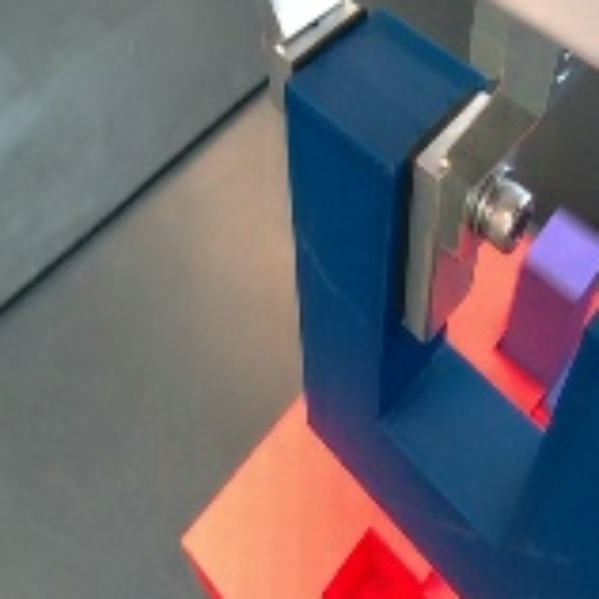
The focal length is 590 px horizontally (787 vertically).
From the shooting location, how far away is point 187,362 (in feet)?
1.283

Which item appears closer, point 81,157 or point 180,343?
point 180,343

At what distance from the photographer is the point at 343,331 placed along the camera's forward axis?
0.154m

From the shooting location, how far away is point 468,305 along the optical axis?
326 mm

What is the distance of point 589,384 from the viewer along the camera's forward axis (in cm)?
9.6

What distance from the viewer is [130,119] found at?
0.469 m

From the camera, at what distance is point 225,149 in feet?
1.600

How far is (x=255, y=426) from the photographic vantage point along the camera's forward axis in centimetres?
36.3

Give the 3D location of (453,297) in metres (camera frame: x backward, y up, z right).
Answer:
(-0.137, 0.000, 0.036)

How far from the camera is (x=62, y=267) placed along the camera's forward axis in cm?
44.1

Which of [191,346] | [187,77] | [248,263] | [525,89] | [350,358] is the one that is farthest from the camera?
[187,77]

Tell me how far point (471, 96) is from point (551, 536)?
0.239ft

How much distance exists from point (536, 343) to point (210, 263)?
0.234m

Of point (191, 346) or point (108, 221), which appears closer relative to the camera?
point (191, 346)

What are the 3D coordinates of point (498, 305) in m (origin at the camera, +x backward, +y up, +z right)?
(-0.324, -0.002, 0.111)

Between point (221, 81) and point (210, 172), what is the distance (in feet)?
0.217

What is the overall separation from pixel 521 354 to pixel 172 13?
34.2 centimetres

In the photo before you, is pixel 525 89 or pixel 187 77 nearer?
pixel 525 89

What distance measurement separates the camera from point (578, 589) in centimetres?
12.5

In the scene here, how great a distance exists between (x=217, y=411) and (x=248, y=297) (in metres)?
0.069

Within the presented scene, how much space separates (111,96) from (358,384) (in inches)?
14.38

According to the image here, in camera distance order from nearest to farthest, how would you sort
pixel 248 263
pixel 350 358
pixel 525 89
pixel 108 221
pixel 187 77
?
pixel 525 89, pixel 350 358, pixel 248 263, pixel 108 221, pixel 187 77

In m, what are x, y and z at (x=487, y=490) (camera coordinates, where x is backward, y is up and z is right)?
(-0.150, -0.038, 0.049)
